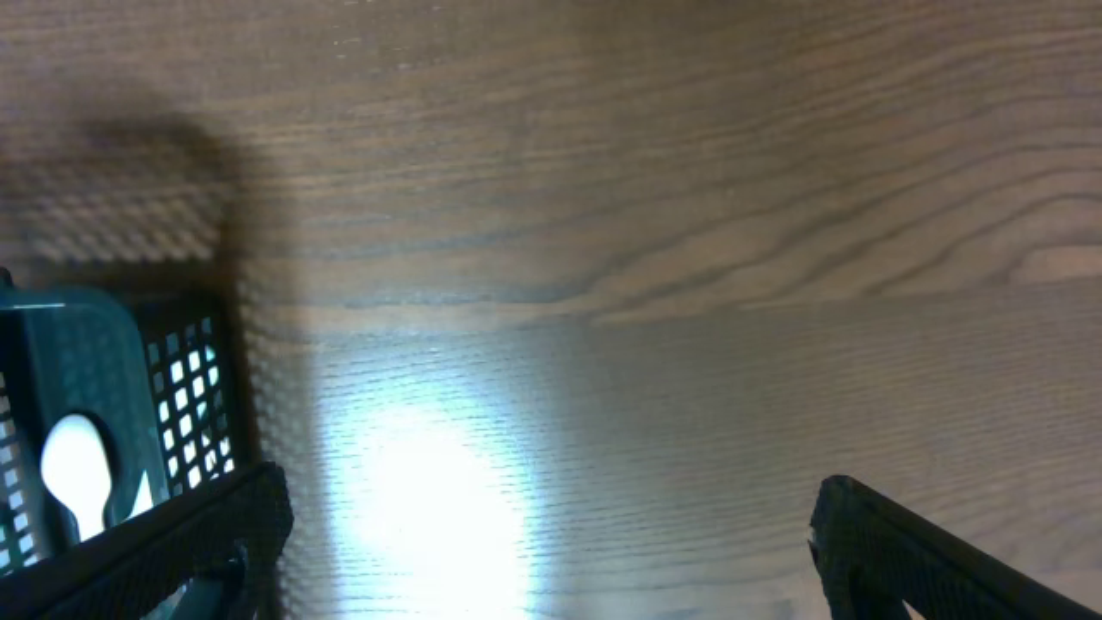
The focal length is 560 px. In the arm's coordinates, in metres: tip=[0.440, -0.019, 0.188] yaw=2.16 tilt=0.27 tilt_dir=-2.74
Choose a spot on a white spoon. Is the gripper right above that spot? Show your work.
White spoon: pixel (74, 457)
Going straight down, the gripper lands at: (528, 311)
Offset right in the image: about -0.237 m
Offset up in the image: about -0.076 m
Image right, in the arm's axes = (cos(yaw), sin(yaw)) = (cos(2.16), sin(2.16)) = (-0.556, 0.831)
Image up, in the arm's axes = (-sin(yaw), cos(yaw)) = (-0.831, -0.556)
Move = offset right * image right + offset up * image up = -0.237 * (-0.556, 0.831) + (-0.076) * (-0.831, -0.556) = (0.195, -0.155) m
Goal = tip + move = (0.440, -0.019) + (0.195, -0.155) = (0.635, -0.174) m
Distance to move = sqrt(0.195^2 + (-0.155)^2) = 0.249 m
Lined up (within 0.02 m)? 0.249 >= 0.02, so no
